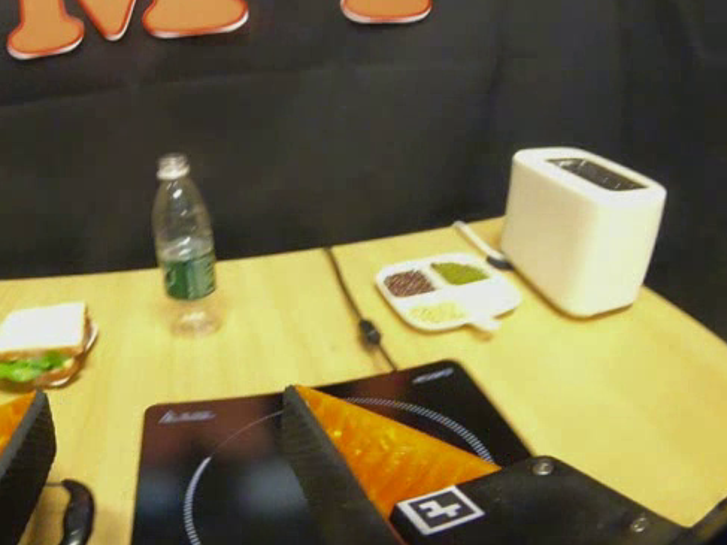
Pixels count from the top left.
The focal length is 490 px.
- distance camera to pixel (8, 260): 59.4 centimetres
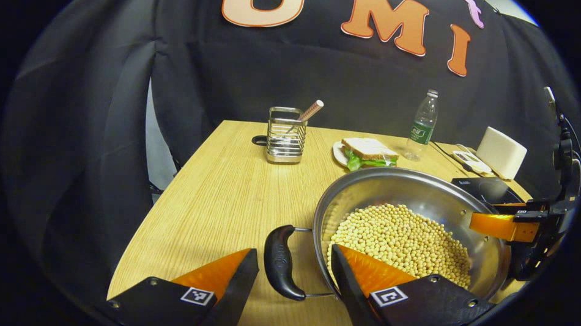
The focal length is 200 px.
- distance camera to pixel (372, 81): 60.9 centimetres
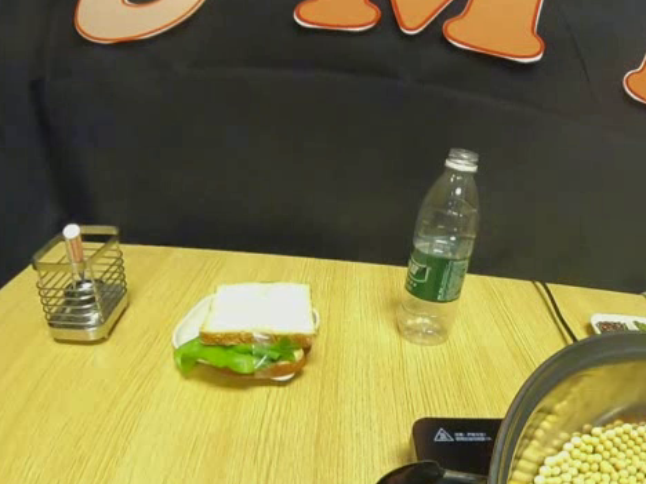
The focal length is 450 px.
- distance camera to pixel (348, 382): 39.0 centimetres
